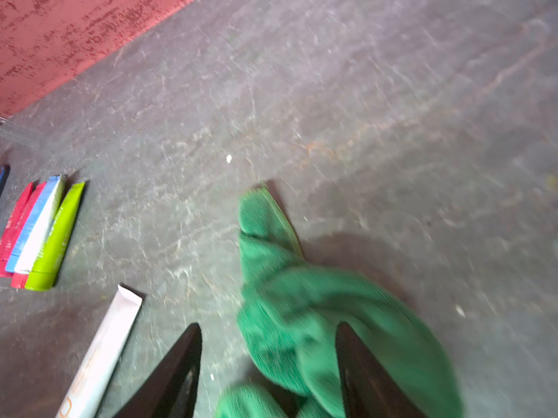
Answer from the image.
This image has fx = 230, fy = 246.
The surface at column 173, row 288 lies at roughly 25.3 centimeters from the camera.
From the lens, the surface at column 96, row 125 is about 39.0 centimeters away.
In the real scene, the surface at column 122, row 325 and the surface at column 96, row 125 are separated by 31.9 centimeters, point to point.
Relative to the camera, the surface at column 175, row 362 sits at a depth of 7.8 centimeters.
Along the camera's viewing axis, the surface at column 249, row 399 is 18.2 centimeters out.
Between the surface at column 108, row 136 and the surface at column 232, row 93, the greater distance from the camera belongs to the surface at column 108, row 136.
